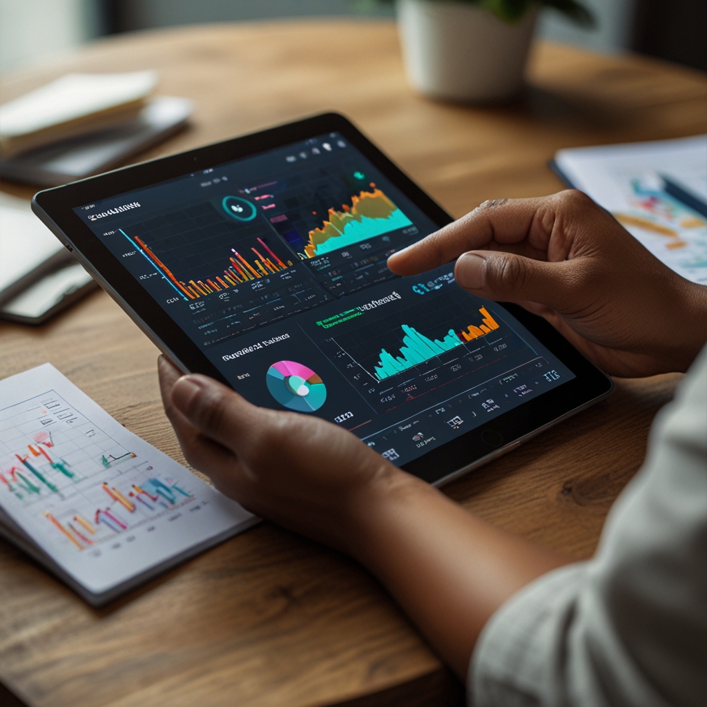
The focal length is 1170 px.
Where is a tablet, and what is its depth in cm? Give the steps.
Pixel: (321, 296)
Opposite edges: (36, 195), (567, 415)
Size in pixels = √((567 - 36)² + (415 - 195)²) = 575 px
True size ≈ 24.0 cm
Depth = focal length · true size / size in pixels = 1170 · 24.0 / 575 = 48.8 cm
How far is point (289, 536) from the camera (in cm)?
44.2
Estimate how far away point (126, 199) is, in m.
0.49
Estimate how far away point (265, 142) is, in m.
0.53
